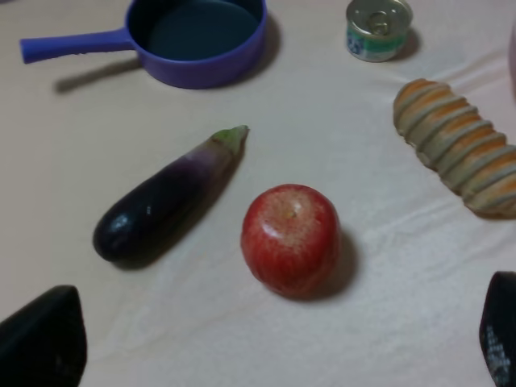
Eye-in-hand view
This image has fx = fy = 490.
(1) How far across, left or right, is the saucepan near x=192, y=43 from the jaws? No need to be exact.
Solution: 7 cm to the left
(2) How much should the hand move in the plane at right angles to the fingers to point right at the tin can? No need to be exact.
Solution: 11 cm to the right; 4 cm up
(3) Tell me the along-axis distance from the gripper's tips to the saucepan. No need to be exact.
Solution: approximately 42 cm
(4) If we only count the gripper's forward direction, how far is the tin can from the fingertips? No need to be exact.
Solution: approximately 40 cm
